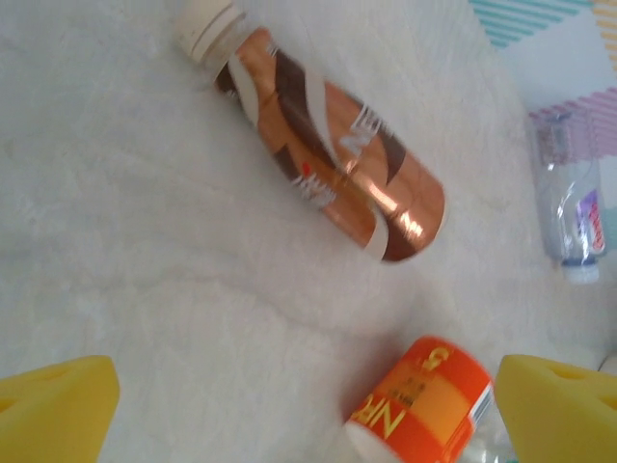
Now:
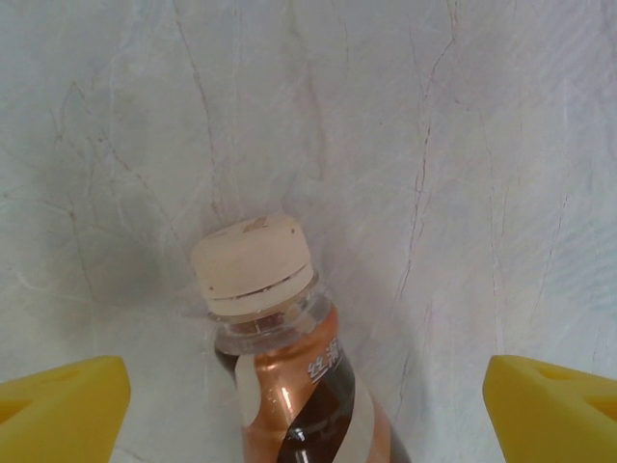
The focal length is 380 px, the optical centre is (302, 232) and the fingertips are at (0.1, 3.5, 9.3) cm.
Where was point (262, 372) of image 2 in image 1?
[242, 59]
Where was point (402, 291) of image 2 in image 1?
[314, 48]
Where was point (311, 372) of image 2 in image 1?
[268, 51]
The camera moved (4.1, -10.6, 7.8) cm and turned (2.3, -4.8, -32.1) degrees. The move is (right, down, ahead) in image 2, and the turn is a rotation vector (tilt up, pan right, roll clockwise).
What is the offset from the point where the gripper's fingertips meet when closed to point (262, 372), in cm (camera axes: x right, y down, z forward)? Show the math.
In image 1: (242, 59)
Lens distortion: small
Corrected for the turn = (242, 59) rotated by (-2.3, 4.8, 32.1) degrees = (368, 80)
Parallax in y = 80 − 372 = -292 px
Pixels from centre = 80 − 232 = -152 px
Depth = (focal length × move down − pixels from centre × move ahead) ÷ parallax = (380 × (-10.6) − (-152) × 7.8) ÷ (-292) = (-4028 − (-1185.6)) ÷ (-292) = -2842.4 ÷ (-292) = 9.7 cm
Right of the camera = (x − centre x) × depth ÷ focal length = (262 − 302) × 9.7 ÷ 380 = -1.0 cm
Down from the camera = (y − centre y) × depth ÷ focal length = (372 − 232) × 9.7 ÷ 380 = 3.6 cm
Offset = (right, down, depth) − fingertips = (-1.0, 3.6, 9.7) − (0.1, 3.5, 9.3) = (-1.1, 0.1, 0.4) cm
Would the fingertips close on that exact spot? yes
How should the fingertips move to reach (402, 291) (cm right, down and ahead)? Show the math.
In image 1: (314, 48)
Lens distortion: small
Corrected for the turn = (314, 48) rotated by (-2.3, 4.8, 32.1) degrees = (436, 106)
Parallax in y = 106 − 291 = -185 px
Pixels from centre = 106 − 232 = -126 px
Depth = (focal length × move down − pixels from centre × move ahead) ÷ parallax = (380 × (-10.6) − (-126) × 7.8) ÷ (-185) = (-4028 − (-982.8)) ÷ (-185) = -3045.2 ÷ (-185) = 16.5 cm
Right of the camera = (x − centre x) × depth ÷ focal length = (402 − 302) × 16.5 ÷ 380 = 4.3 cm
Down from the camera = (y − centre y) × depth ÷ focal length = (291 − 232) × 16.5 ÷ 380 = 2.6 cm
Offset = (right, down, depth) − fingertips = (4.3, 2.6, 16.5) − (0.1, 3.5, 9.3) = (4.2, -0.9, 7.2) cm
Would the fingertips close on that exact spot? no
